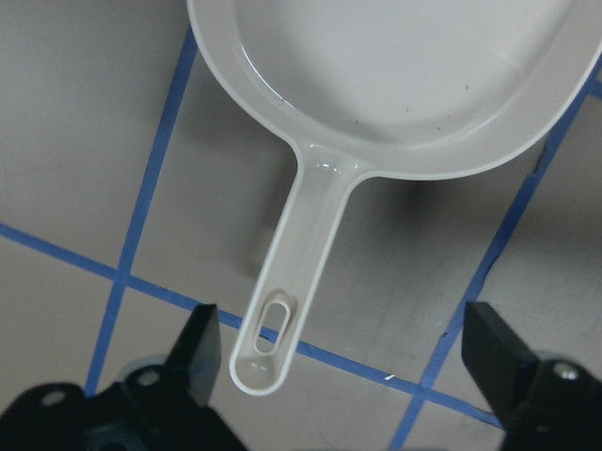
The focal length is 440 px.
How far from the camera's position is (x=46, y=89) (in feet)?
0.951

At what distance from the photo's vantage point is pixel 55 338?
31.4 centimetres

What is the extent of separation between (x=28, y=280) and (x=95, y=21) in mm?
186

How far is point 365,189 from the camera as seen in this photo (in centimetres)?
28.8

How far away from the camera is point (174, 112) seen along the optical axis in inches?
11.41

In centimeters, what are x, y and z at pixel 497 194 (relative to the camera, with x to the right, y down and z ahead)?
(12.6, -2.0, 28.6)

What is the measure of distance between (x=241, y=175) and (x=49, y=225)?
14.2 centimetres

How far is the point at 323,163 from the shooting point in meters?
0.264

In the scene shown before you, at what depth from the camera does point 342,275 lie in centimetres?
29.8

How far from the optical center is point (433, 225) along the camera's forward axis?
0.291m

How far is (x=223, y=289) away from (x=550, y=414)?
0.785 feet

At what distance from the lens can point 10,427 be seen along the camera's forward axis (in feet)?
0.285

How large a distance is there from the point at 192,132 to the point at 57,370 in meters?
0.202

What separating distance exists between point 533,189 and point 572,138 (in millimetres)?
41

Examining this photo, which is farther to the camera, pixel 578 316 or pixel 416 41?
pixel 578 316

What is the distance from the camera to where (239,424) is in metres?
0.316

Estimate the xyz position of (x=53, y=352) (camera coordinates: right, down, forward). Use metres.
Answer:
(-0.183, 0.093, 0.315)

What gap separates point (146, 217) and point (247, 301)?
0.299ft

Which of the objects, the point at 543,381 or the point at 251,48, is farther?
the point at 251,48

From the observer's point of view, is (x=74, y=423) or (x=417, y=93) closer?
(x=74, y=423)

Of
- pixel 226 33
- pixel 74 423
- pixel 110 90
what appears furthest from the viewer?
pixel 110 90

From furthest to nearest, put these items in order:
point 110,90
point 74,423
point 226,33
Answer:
point 110,90, point 226,33, point 74,423

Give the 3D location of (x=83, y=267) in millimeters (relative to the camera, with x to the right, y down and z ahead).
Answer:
(-157, 30, 307)
